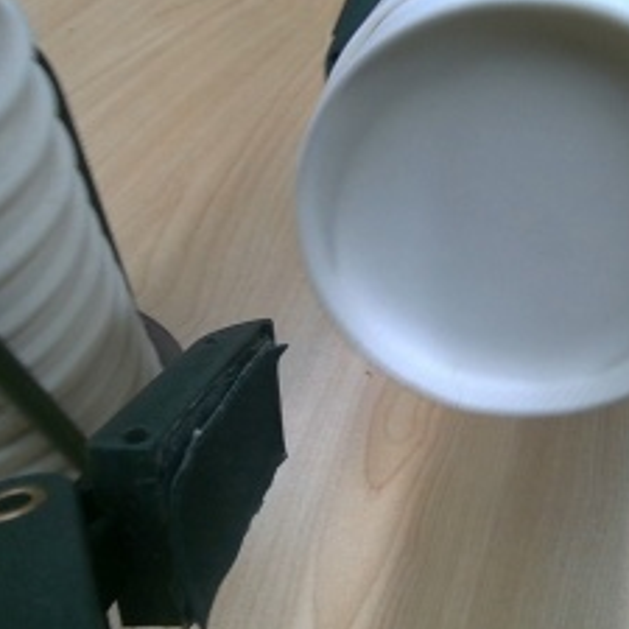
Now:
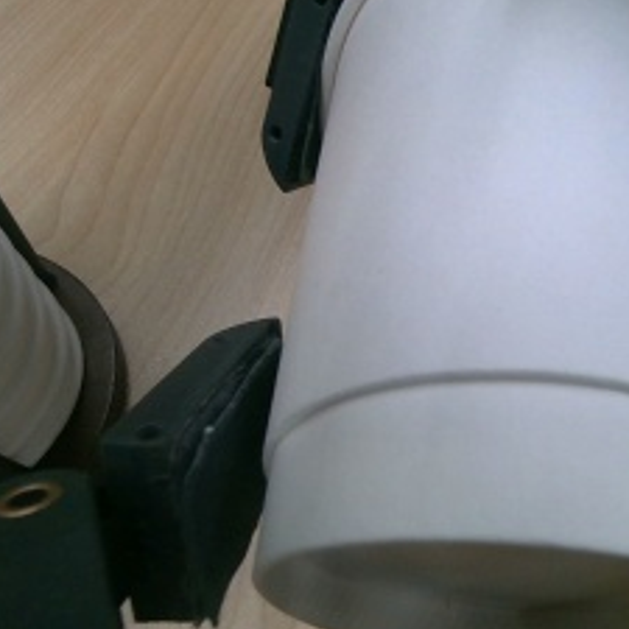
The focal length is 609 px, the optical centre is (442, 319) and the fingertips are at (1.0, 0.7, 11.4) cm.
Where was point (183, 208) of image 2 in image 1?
[251, 273]
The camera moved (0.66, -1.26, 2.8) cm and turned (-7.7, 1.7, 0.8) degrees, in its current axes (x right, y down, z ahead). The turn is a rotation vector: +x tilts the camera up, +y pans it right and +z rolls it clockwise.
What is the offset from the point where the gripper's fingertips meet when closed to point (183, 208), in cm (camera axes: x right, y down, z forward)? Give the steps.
In image 1: (251, 273)
Lens distortion: small
Corrected for the turn = (251, 273) rotated by (7.7, -1.7, -0.8) degrees = (226, 191)
Disparity in x = 226 - 183 = 43 px
Pixels from centre = 226 - 442 = -216 px
Depth = (focal length * move right - pixels from centre * move ahead) / disparity = (609 * 0.66 - (-216) * 2.8) / 43 = (401.94 - (-604.8)) / 43 = 1006.74 / 43 = 23.4 cm
Right of the camera = (x - centre x) * depth / focal length = (183 - 442) * 23.4 / 609 = -10.0 cm
Down from the camera = (y - centre y) * depth / focal length = (208 - 319) * 23.4 / 609 = -4.3 cm
From the fingertips = (right, down, depth) - fingertips = (-10.0, -4.3, 23.4) - (1.0, 0.7, 11.4) = (-11.0, -5.0, 12.0) cm
Between the fingers? no
